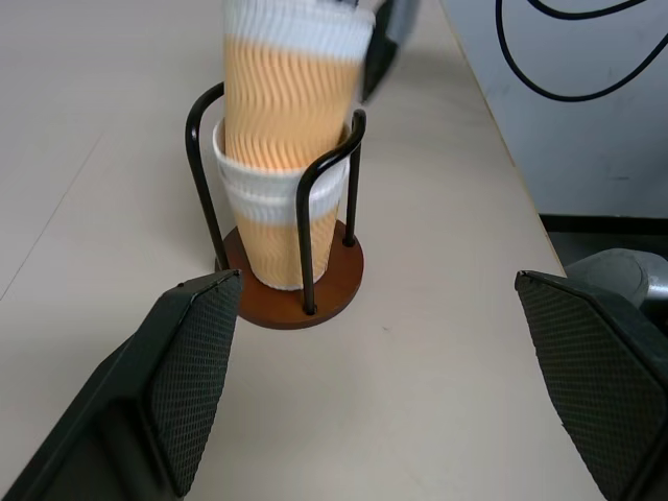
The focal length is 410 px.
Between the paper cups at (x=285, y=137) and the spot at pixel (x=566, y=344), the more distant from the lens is the paper cups at (x=285, y=137).
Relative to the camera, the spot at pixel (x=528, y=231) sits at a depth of 0.334 metres.
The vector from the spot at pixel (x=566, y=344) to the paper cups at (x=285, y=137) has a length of 0.147 metres.
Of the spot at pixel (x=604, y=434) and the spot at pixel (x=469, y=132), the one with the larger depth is the spot at pixel (x=469, y=132).
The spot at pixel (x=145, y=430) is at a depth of 0.060 metres.
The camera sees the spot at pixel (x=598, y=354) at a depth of 0.072 metres.
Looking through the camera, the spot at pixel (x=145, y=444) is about 0.061 metres away.
